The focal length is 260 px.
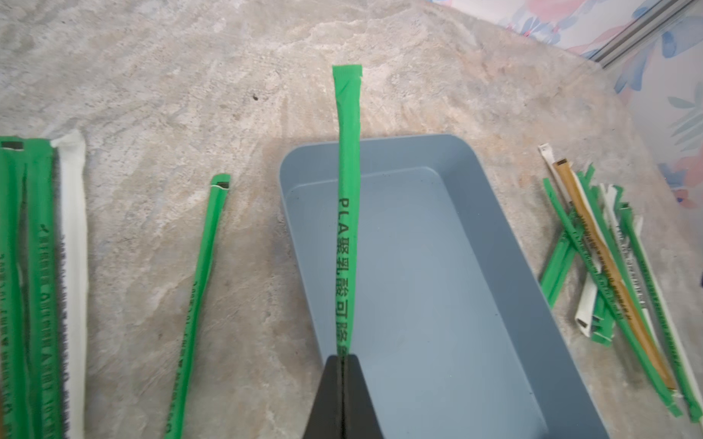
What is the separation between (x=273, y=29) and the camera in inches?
10.23

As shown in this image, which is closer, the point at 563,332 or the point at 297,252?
the point at 297,252

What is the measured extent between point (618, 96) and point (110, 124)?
79.8cm

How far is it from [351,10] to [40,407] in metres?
0.411

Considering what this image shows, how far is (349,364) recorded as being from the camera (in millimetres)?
86

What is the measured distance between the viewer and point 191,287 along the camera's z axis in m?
0.160

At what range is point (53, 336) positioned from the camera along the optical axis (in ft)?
0.416

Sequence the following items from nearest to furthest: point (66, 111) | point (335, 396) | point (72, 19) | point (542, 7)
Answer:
point (335, 396) → point (66, 111) → point (72, 19) → point (542, 7)

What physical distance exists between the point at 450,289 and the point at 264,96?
228 mm

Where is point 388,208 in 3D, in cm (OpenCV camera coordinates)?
(3.2, -0.9, 22.8)

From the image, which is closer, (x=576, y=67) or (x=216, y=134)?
(x=216, y=134)

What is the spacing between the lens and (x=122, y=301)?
0.479ft

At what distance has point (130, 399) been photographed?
13.4cm

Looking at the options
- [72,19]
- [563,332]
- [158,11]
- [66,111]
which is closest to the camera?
[66,111]

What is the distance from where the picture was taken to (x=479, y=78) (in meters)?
0.365

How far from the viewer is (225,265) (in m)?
0.171

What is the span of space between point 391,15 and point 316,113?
0.686ft

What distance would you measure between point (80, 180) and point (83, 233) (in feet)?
0.108

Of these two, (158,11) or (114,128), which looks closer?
(114,128)

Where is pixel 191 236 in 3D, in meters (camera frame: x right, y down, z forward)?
(-0.109, 0.011, 0.170)

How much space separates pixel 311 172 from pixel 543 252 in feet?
0.860

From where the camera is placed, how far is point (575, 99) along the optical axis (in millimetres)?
448

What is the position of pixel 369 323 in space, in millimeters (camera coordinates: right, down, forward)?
(13, 71, 188)
